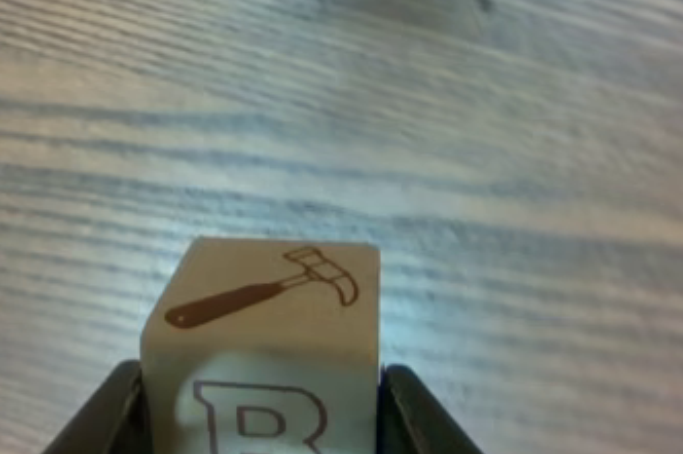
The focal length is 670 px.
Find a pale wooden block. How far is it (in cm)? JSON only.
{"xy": [262, 325], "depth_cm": 8.8}
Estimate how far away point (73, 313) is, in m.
0.22
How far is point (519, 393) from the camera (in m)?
0.20
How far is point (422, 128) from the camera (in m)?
0.18
